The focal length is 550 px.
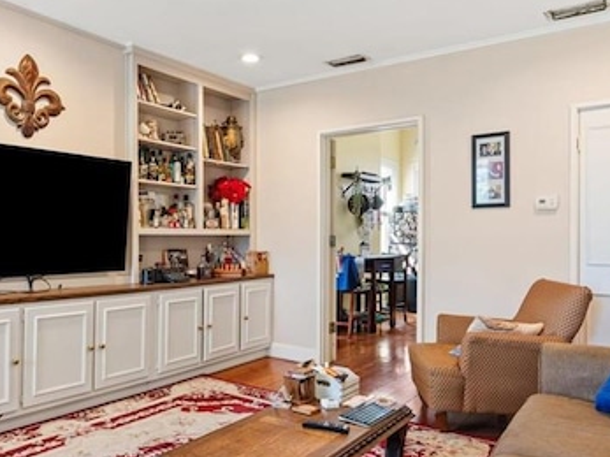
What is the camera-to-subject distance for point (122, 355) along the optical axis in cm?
373

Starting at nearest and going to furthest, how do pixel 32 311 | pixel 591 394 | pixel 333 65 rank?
pixel 591 394 → pixel 32 311 → pixel 333 65

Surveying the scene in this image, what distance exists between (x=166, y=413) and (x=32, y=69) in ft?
8.10

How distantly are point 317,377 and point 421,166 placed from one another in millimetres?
2603

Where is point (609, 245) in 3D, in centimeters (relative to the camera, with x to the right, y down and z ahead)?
(200, 12, 396)

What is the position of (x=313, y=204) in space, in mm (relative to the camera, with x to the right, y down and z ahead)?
(62, -215, 5170)

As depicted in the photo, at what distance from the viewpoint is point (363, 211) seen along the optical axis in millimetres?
8066

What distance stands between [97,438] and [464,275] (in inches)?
115

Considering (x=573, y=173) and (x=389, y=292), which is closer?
(x=573, y=173)

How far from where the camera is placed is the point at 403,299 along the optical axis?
8366 mm

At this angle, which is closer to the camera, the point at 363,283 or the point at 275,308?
the point at 275,308

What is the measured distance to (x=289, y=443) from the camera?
192 cm

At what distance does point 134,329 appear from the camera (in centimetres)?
383

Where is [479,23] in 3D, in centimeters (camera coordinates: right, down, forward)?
(117, -140, 402)

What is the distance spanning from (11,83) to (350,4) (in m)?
2.25

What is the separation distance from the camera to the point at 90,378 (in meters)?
3.50

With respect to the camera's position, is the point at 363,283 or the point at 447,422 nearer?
the point at 447,422

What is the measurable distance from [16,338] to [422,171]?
3250mm

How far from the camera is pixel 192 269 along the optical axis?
499 cm

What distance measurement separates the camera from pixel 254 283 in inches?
200

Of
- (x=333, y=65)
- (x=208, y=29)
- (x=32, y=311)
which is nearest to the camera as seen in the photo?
(x=32, y=311)

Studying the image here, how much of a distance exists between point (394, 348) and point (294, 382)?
3.74 m

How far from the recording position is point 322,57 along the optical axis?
15.2 feet
